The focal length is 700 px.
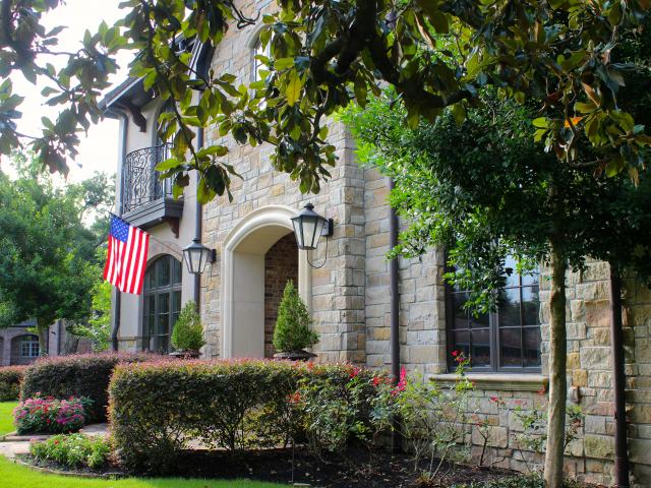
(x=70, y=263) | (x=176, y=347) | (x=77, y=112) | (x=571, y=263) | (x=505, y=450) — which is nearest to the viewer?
(x=77, y=112)

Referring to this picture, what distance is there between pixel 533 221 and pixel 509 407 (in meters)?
2.74

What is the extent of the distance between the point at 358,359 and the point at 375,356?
0.77 feet

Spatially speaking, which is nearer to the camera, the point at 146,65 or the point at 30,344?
the point at 146,65

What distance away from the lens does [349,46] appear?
147 inches

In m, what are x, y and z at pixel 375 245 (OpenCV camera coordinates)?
(0.67, 0.02, 9.40)

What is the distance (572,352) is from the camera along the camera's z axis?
6863 millimetres

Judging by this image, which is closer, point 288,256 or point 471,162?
point 471,162

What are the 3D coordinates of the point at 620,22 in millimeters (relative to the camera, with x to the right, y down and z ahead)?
(1657, -1241, 3939)

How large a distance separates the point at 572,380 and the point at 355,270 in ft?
11.3

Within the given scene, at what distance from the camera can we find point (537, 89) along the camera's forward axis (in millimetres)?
3771

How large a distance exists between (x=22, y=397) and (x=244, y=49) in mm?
7099

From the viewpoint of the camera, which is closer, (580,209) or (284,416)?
(580,209)

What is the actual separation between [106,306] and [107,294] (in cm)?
36

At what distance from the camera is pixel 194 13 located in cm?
386

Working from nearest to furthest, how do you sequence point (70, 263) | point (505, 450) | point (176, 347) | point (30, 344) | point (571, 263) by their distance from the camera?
point (571, 263) < point (505, 450) < point (176, 347) < point (70, 263) < point (30, 344)

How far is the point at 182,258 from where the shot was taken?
44.2ft

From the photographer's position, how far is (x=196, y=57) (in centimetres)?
1333

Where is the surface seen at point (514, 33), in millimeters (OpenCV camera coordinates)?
(1089, -1219, 4055)

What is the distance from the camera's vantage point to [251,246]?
1186 cm

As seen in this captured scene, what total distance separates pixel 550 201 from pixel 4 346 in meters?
36.9

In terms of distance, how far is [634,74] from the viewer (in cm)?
515

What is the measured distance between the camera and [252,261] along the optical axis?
39.5 feet
